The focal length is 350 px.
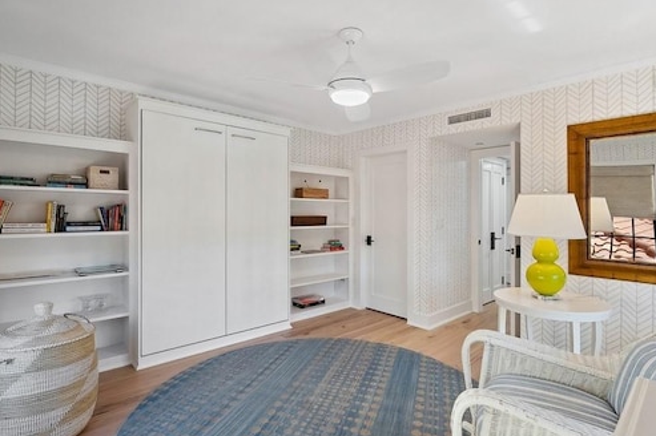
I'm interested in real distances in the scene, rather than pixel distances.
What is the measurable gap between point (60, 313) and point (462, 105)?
397 cm

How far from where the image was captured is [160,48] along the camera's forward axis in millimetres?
2412

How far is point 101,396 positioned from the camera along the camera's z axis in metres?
2.43

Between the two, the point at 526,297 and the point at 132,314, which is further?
the point at 132,314

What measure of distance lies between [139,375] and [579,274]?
11.5ft

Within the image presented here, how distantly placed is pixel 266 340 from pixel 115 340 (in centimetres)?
131

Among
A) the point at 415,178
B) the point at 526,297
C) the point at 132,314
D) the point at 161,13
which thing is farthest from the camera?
the point at 415,178

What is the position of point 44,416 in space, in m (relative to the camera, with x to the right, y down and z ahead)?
(-1.45, 1.01, 1.82)

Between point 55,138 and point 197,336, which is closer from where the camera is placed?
point 55,138

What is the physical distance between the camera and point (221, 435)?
6.46 feet

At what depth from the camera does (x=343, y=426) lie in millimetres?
2051

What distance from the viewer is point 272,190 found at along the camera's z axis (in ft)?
12.0

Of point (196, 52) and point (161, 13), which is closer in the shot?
point (161, 13)

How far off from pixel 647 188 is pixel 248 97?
332 cm

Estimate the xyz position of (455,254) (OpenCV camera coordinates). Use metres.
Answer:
(1.55, 0.44, 4.27)

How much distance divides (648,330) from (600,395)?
1.50 meters

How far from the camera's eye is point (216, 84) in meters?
3.05

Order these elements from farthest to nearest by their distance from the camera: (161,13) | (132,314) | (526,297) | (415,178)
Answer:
(415,178) > (132,314) > (526,297) > (161,13)

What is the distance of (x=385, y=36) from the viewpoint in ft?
7.25

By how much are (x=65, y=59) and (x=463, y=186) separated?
13.5 feet

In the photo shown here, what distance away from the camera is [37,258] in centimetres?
273

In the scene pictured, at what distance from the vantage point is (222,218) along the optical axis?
3.28 metres

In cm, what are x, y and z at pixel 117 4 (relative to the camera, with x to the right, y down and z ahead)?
(-113, -115, 192)
